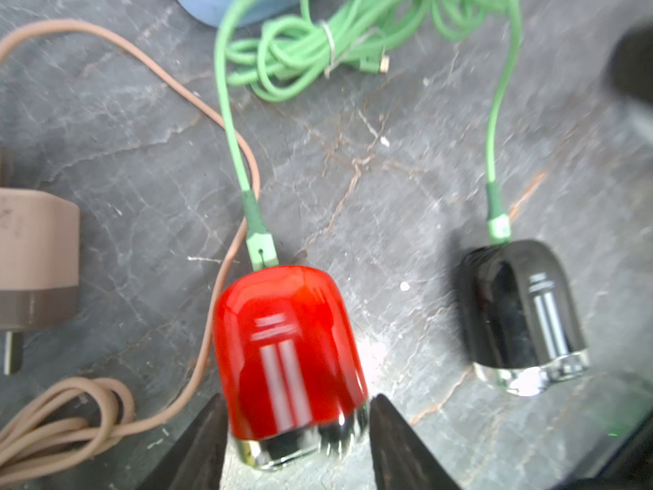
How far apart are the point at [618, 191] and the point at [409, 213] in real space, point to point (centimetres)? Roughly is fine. 18 centimetres.
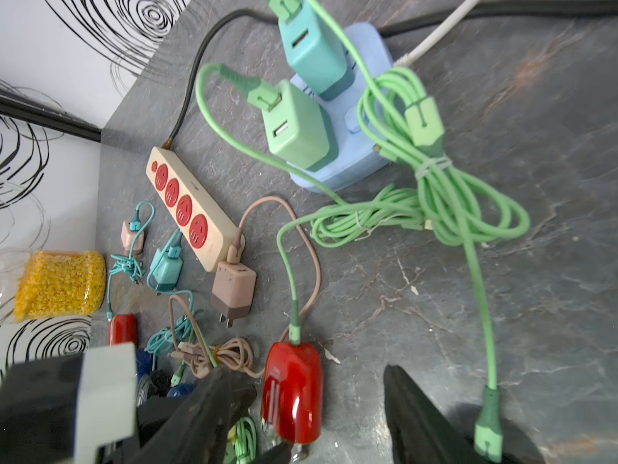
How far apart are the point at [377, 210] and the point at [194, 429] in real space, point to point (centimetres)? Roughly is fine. 14 centimetres.
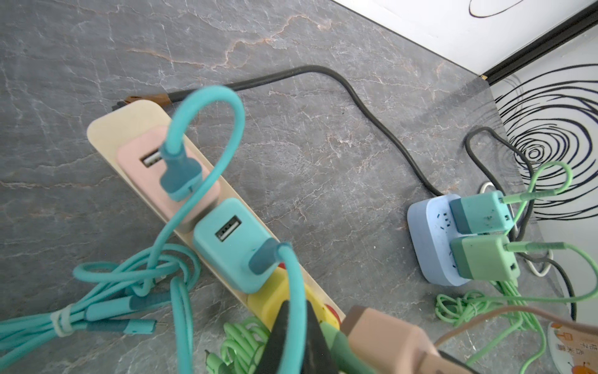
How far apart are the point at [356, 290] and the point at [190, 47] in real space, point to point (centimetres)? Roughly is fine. 28 centimetres.
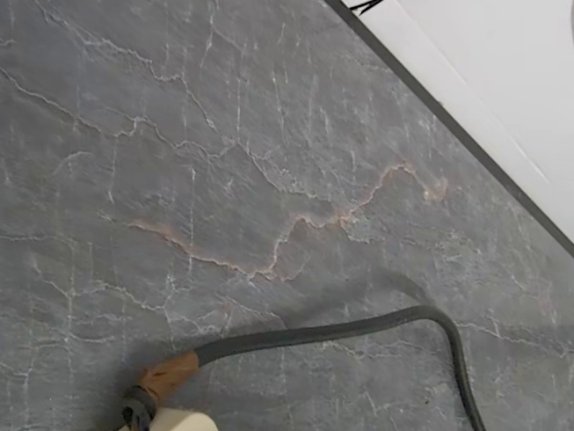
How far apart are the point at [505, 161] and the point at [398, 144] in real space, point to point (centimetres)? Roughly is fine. 19 centimetres.
